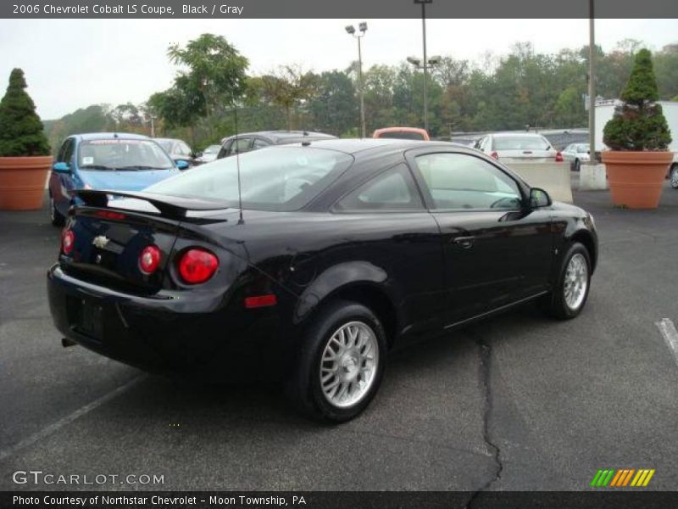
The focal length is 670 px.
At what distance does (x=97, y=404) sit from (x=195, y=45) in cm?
342

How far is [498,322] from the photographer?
5.52m

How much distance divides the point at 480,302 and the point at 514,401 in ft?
2.69

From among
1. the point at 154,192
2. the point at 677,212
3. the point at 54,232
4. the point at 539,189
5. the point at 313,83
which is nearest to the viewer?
the point at 154,192

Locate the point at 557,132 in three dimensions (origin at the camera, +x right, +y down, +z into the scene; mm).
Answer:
(13198, -7355, 40406)

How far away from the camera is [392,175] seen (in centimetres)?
414

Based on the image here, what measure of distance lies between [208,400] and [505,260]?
2244 millimetres

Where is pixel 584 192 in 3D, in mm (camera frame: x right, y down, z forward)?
(6013, -1527, 16375)

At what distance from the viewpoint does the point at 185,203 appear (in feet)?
11.9

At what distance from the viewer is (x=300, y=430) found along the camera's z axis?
3.49 m

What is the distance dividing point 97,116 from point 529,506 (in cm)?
5782

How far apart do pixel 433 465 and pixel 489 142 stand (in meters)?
14.8

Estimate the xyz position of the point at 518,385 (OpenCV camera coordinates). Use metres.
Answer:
(1.11, 0.81, 4.14)

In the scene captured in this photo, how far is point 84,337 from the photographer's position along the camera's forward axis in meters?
3.47

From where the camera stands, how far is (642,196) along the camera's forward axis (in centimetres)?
1287

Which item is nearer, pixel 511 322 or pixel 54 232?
pixel 511 322

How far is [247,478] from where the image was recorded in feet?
9.80

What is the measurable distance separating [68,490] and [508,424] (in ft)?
7.22

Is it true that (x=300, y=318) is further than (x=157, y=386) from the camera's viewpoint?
No

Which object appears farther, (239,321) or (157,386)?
(157,386)

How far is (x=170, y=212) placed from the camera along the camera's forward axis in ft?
10.9

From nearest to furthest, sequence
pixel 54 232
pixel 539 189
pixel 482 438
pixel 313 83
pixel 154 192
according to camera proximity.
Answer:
pixel 482 438 → pixel 154 192 → pixel 539 189 → pixel 54 232 → pixel 313 83

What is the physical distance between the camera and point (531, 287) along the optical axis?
5.04m
